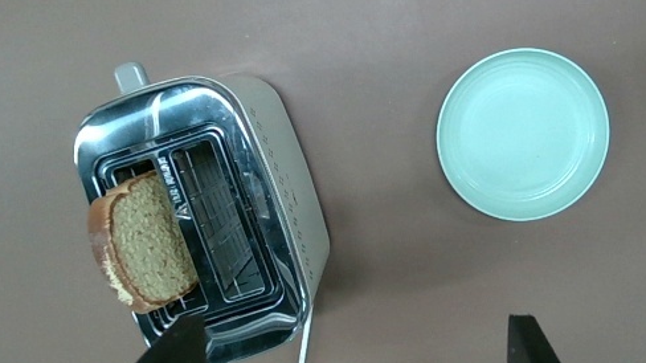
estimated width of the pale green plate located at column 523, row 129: 197 millimeters
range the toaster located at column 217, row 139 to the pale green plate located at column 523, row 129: 348 millimeters
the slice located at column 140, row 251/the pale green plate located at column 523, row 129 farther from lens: the pale green plate
